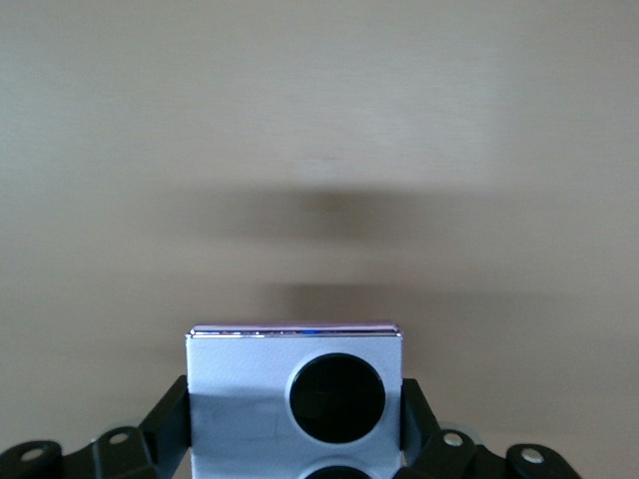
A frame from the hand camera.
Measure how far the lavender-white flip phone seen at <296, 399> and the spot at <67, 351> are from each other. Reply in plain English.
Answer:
Taking depth into account, the lavender-white flip phone seen at <296, 399> and the spot at <67, 351> are 20.3 centimetres apart.
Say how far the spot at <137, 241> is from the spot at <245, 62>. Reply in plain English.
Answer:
The direct distance between the spot at <137, 241> and the spot at <245, 62> works out to 12.2 centimetres.
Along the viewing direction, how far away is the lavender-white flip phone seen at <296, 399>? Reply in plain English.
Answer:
The lavender-white flip phone seen at <296, 399> sits 12.9 centimetres from the camera.
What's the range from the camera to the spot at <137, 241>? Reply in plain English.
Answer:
Seen from the camera, the spot at <137, 241> lies at a depth of 23.2 centimetres.
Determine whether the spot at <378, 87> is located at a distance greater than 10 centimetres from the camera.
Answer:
Yes
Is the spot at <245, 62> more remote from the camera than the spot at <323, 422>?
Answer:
Yes
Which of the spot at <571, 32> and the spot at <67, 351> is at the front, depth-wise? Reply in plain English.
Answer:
Of the spot at <67, 351> and the spot at <571, 32>, the one nearer the lens is the spot at <571, 32>.
